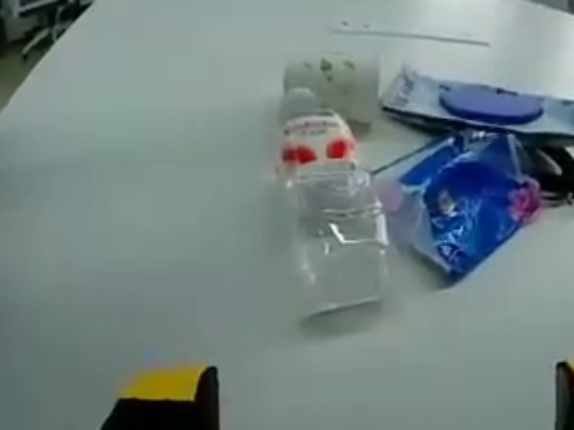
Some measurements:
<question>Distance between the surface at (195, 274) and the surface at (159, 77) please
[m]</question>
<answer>0.270 metres</answer>
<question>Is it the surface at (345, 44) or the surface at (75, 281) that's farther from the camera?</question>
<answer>That's the surface at (345, 44).</answer>
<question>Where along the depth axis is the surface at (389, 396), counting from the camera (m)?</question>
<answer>I'd estimate 0.177 metres.</answer>
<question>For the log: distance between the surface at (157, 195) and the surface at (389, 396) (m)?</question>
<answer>Just about 0.204 metres.</answer>
